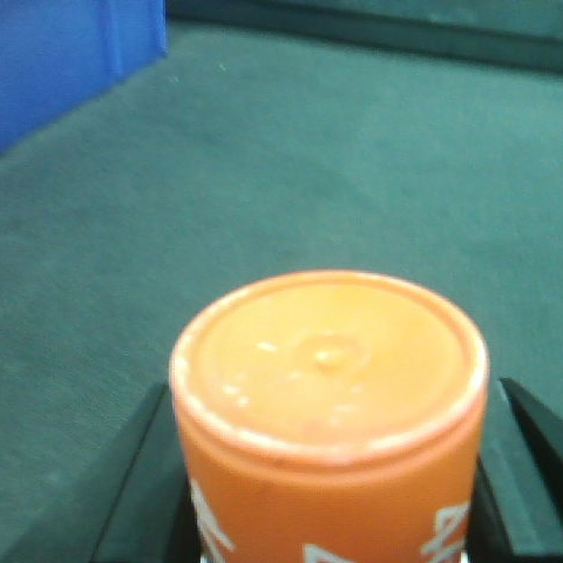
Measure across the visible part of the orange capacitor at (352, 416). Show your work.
True size ≈ 3.9 cm
Endpoints: (176, 416), (483, 416)
Size in the image = 483 − 176 = 307 px
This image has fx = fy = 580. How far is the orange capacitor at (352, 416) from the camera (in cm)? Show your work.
Depth = focal length × true size / size in the image = 580 × 3.9 / 307 = 7.4 cm
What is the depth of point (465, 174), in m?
0.513
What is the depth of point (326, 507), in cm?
6.7
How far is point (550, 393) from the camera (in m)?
0.307
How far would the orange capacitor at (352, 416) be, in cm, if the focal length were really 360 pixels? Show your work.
Depth = focal length × true size / size in the image = 360 × 3.9 / 307 = 4.6 cm
